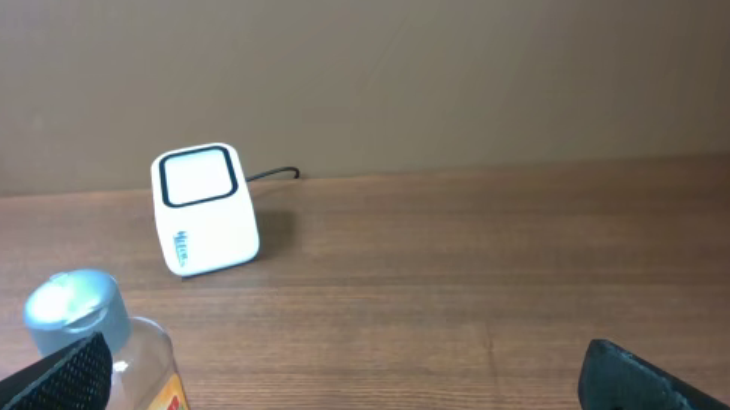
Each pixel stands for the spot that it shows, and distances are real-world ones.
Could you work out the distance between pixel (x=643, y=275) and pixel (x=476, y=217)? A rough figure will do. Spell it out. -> Sixteen centimetres
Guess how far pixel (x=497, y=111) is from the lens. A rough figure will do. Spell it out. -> Fifty-eight centimetres
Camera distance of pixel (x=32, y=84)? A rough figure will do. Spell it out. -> Fifty-nine centimetres
